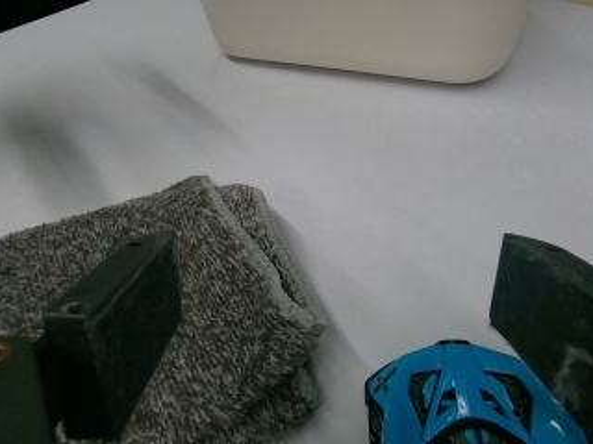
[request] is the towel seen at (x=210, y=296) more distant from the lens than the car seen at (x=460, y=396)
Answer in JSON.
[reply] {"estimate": true}
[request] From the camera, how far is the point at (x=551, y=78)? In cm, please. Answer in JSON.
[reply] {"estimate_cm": 27.3}
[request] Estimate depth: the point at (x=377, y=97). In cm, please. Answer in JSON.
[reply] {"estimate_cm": 28.9}
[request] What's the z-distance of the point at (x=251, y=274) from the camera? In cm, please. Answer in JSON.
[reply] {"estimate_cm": 17.6}
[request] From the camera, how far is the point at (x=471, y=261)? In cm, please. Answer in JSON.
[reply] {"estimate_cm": 18.8}
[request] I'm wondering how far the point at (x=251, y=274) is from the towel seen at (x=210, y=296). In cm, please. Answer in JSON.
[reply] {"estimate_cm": 2.1}
